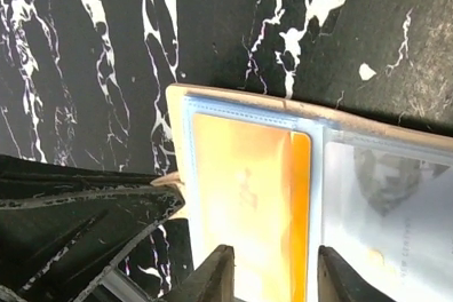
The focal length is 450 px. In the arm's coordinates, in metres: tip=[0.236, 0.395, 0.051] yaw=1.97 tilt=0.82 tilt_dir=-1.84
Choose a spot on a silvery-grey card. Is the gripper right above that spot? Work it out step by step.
Silvery-grey card: pixel (415, 231)
Where the gripper would land: (330, 227)
Gap right in the image: about 0.033 m
Gap up in the image: about 0.008 m
Image right, in the arm's axes = (cos(yaw), sin(yaw)) = (cos(1.97), sin(1.97)) = (-0.389, 0.921)
Image up, in the arm's axes = (-sin(yaw), cos(yaw)) = (-0.921, -0.389)
Move = gap right * image right + gap up * image up = 0.033 * (-0.389, 0.921) + 0.008 * (-0.921, -0.389) = (-0.020, 0.027) m
New position = tip + move = (0.236, 0.395) + (-0.020, 0.027) = (0.216, 0.422) m
Distance to move = sqrt((-0.020)^2 + 0.027^2) = 0.034 m
Lined up (within 0.02 m)? 0.034 >= 0.02, so no
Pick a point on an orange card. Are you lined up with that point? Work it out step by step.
Orange card: pixel (249, 208)
Where the gripper would land: (330, 227)
Gap right in the image: about -0.037 m
Gap up in the image: about -0.001 m
Image right, in the arm's axes = (cos(yaw), sin(yaw)) = (cos(1.97), sin(1.97)) = (-0.389, 0.921)
Image up, in the arm's axes = (-sin(yaw), cos(yaw)) = (-0.921, -0.389)
Move = gap right * image right + gap up * image up = -0.037 * (-0.389, 0.921) + (-0.001) * (-0.921, -0.389) = (0.015, -0.034) m
New position = tip + move = (0.236, 0.395) + (0.015, -0.034) = (0.251, 0.361) m
Distance to move = sqrt(0.015^2 + (-0.034)^2) = 0.037 m
Lined up (within 0.02 m)? 0.037 >= 0.02, so no
